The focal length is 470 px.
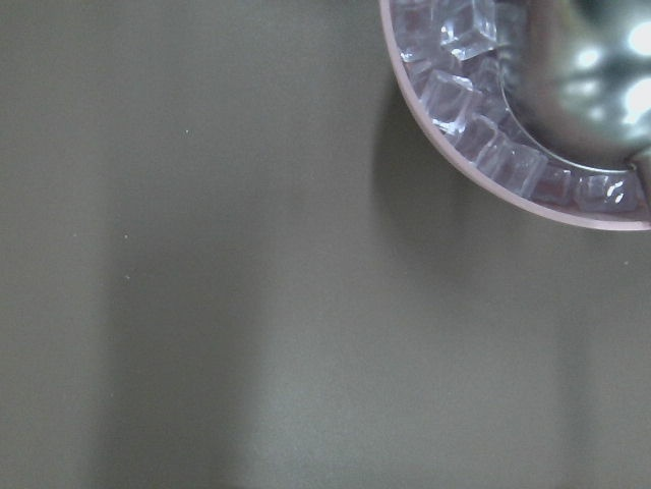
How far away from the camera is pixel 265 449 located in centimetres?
29.5

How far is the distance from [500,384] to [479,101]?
0.172m

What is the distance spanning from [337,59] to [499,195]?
0.480 ft

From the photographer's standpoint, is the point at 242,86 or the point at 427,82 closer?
the point at 427,82

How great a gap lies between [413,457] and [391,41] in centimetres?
24.0

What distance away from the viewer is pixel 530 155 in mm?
211

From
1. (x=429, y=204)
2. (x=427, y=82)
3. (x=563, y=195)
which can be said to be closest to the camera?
(x=563, y=195)

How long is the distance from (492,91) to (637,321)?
0.175 meters

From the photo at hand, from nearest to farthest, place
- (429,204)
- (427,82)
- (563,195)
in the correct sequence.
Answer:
(563,195) → (427,82) → (429,204)

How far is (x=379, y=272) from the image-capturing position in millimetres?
290

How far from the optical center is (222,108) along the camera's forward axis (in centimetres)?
28.9

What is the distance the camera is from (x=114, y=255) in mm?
294

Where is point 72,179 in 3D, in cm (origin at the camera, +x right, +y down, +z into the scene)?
(-15.8, -3.9, 29.3)

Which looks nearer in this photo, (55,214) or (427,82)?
(427,82)

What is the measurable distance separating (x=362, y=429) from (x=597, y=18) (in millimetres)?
246

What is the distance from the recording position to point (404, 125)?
28.6 centimetres

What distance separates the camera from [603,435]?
0.289 m

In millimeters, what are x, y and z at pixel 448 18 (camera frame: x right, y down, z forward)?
(59, -109, 228)

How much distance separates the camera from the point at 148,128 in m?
0.291

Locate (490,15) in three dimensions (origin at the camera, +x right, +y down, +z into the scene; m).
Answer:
(0.079, -0.109, 0.226)

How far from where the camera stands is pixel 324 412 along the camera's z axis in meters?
0.293

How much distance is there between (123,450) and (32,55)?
255 millimetres

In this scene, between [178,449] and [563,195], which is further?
[178,449]
